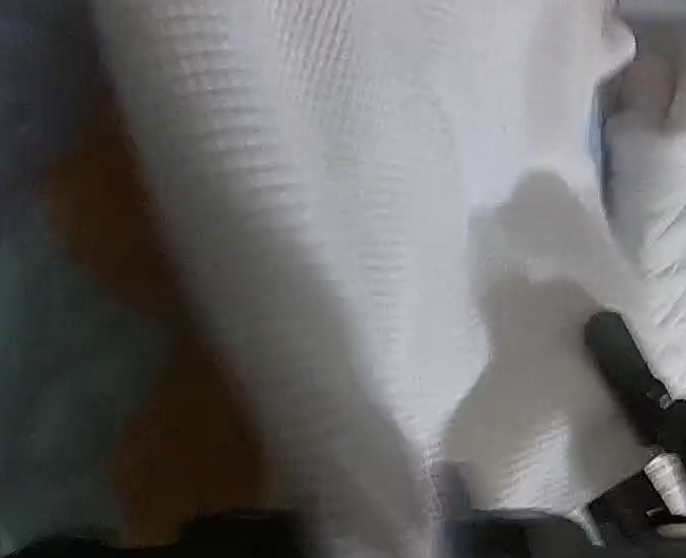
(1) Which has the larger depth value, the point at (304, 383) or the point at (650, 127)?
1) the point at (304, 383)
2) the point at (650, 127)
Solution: 2
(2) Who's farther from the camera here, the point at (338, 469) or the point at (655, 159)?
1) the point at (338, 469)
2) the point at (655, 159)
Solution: 2
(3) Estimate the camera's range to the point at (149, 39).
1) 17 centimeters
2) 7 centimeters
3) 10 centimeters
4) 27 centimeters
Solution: 3
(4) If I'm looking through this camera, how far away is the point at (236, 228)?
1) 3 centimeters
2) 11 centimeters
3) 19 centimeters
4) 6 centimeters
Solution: 2
